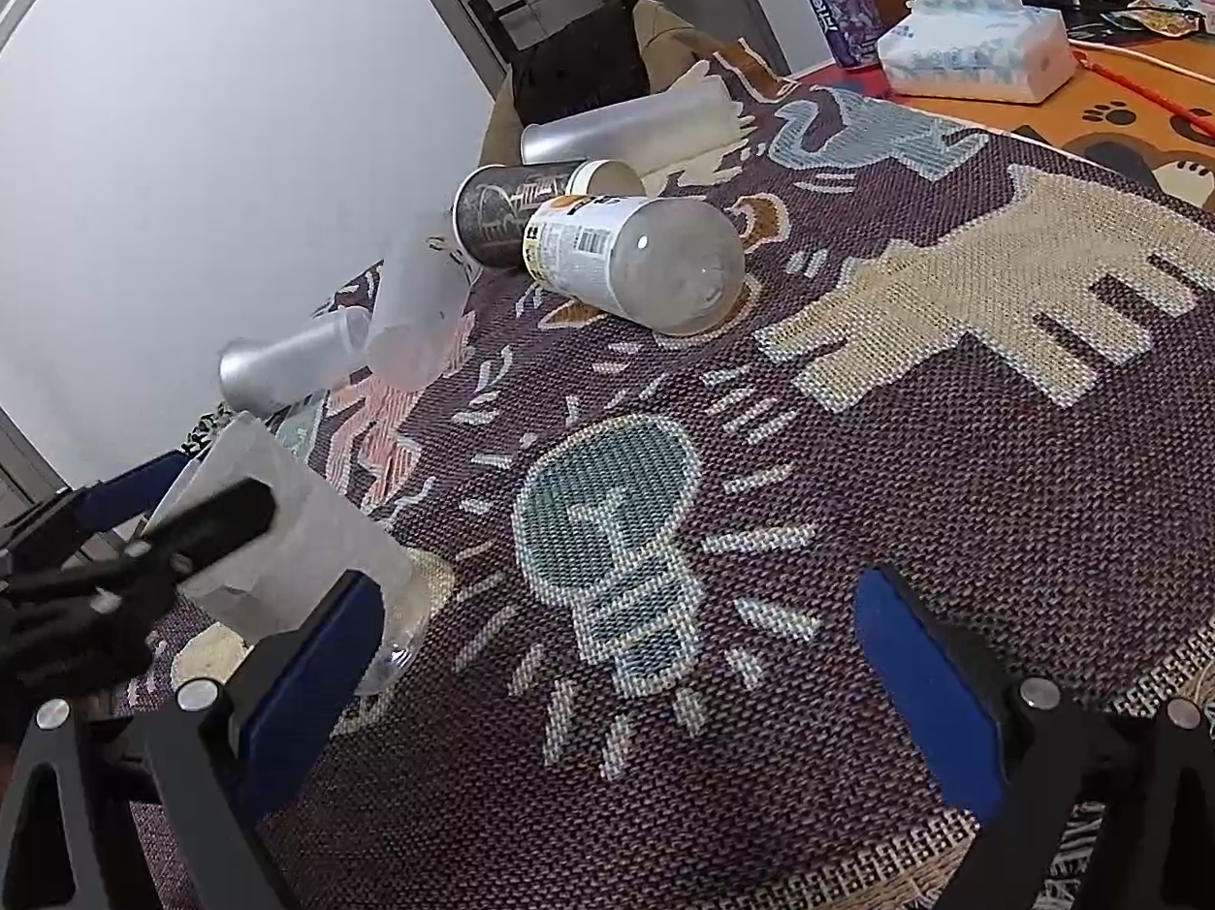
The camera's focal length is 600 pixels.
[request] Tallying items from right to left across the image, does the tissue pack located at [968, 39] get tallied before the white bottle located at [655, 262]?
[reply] yes
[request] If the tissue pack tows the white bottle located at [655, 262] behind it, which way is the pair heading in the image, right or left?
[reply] right
